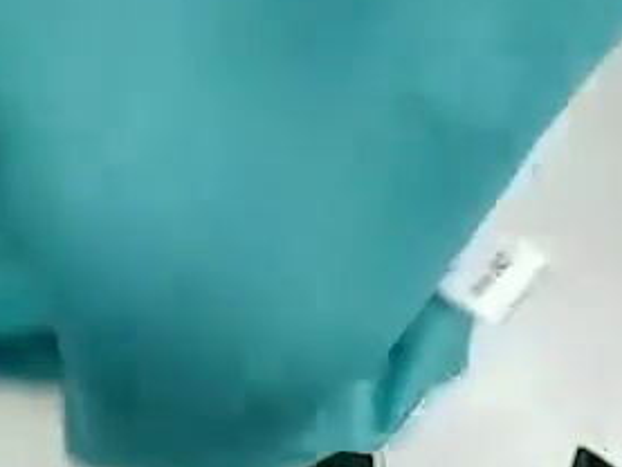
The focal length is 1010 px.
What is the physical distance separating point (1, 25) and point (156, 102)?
2.3cm

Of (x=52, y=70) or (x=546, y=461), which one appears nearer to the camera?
(x=52, y=70)

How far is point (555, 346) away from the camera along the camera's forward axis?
18.5 cm

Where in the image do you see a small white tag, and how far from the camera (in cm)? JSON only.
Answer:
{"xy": [492, 281], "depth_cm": 17.8}

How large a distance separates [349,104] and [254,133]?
0.016 metres

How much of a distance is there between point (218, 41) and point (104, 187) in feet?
0.099

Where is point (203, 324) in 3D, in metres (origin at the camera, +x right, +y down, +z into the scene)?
(-0.019, 0.016, 0.179)

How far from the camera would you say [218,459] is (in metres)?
0.195

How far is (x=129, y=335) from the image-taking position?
18.0cm

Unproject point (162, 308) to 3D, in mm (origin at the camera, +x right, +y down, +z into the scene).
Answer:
(-25, 13, 178)

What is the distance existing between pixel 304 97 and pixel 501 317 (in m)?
0.054

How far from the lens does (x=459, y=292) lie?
17.9 cm

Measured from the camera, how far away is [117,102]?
16.2cm

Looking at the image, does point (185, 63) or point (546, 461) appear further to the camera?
point (546, 461)

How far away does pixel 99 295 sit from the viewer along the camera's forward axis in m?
0.176

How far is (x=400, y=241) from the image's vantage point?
0.173 meters

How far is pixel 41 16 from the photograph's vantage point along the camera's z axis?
156 millimetres
